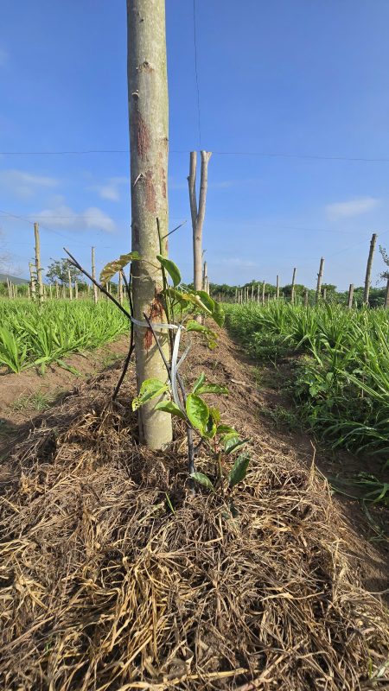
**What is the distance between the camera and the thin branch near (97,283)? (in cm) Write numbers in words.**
one hundred fifty-three centimetres

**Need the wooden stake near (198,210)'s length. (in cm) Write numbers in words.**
one hundred sixty-nine centimetres

